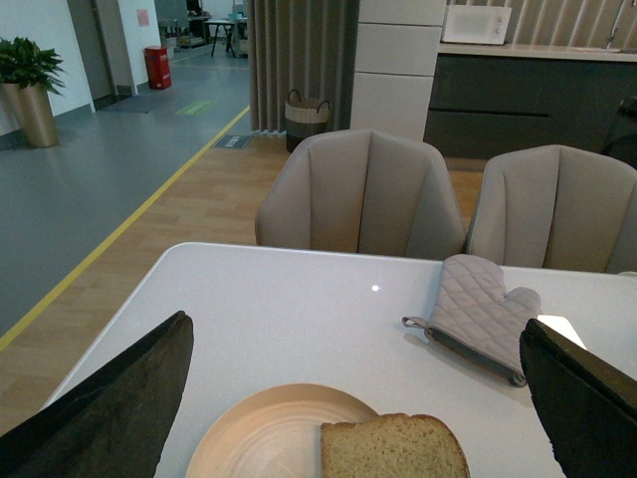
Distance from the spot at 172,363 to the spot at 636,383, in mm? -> 94 millimetres
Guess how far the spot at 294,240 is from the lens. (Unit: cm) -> 92.1 centimetres
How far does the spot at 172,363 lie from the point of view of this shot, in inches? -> 3.4 inches
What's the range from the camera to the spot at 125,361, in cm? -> 7.8 centimetres
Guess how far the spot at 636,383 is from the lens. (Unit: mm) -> 76 millimetres
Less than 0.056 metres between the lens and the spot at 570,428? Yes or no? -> no
